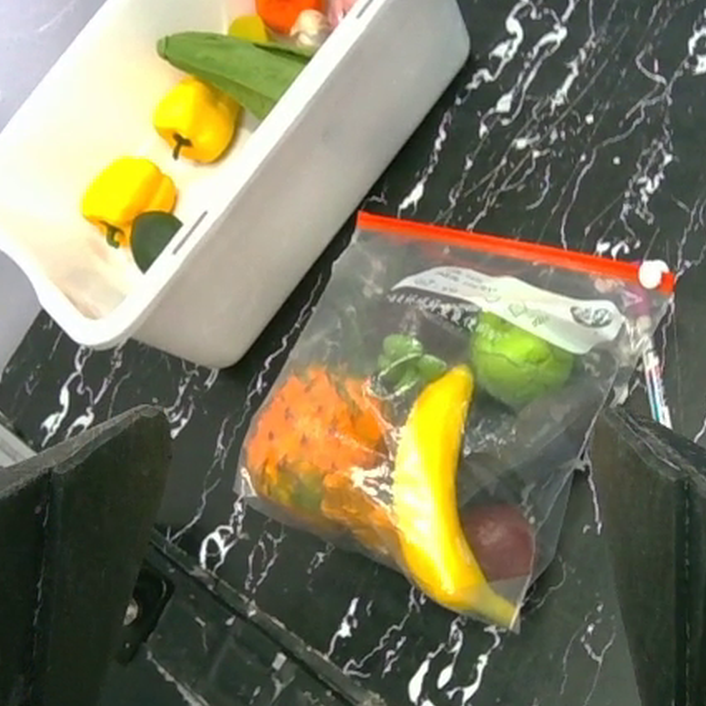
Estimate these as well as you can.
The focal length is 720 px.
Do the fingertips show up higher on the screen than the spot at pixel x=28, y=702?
yes

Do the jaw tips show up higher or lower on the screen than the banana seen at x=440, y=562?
higher

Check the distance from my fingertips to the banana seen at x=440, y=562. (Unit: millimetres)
257 mm

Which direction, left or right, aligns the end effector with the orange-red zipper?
right

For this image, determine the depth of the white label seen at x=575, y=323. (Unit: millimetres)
430 mm

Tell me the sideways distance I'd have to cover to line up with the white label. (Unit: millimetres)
right: 106 mm

